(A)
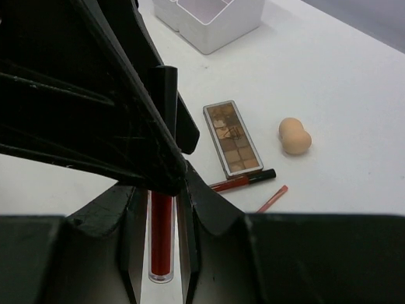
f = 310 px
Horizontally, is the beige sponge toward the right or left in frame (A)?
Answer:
right
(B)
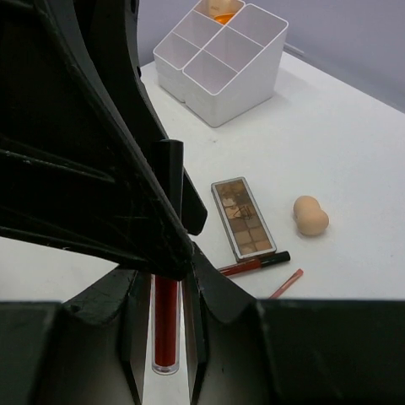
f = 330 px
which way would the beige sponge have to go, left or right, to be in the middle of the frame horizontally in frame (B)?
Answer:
left
